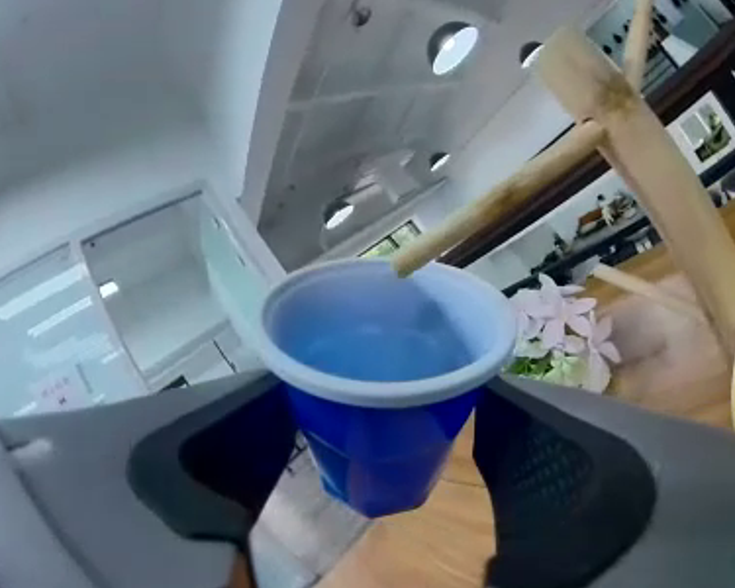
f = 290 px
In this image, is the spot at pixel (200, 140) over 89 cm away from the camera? Yes.
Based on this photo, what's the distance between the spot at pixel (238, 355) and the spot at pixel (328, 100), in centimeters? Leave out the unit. 396.1
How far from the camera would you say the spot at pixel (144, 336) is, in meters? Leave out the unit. 3.800
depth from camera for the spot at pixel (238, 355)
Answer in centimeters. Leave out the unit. 449.3
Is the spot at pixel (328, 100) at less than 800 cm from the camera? Yes.
